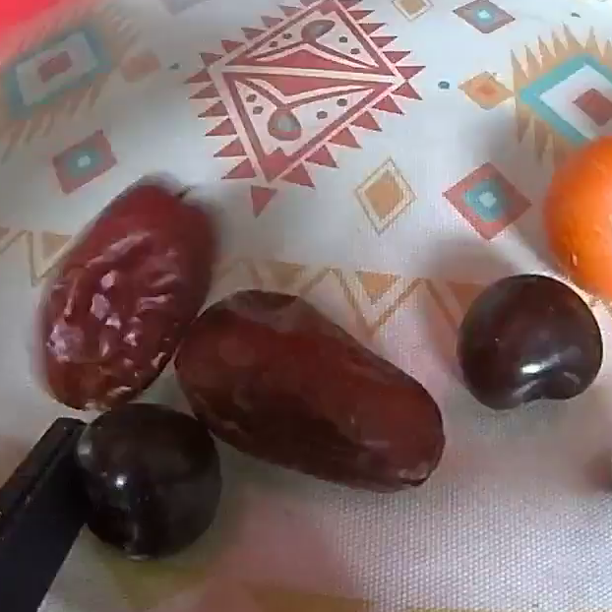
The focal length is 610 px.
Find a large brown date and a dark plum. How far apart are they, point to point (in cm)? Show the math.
Large brown date: pixel (273, 377), depth ≈ 9.2 cm
Dark plum: pixel (529, 341), depth ≈ 10.3 cm
Gap across the image ≈ 4.3 cm
Depth gap = 10.3 − 9.2 = 1.1 cm
Straight-line distance = √(gap across the image² + depth gap²) = √(4.3² + 1.1²) = 4.4 cm
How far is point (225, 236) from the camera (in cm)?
14.2
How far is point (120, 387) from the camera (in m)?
0.111
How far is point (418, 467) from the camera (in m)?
0.094
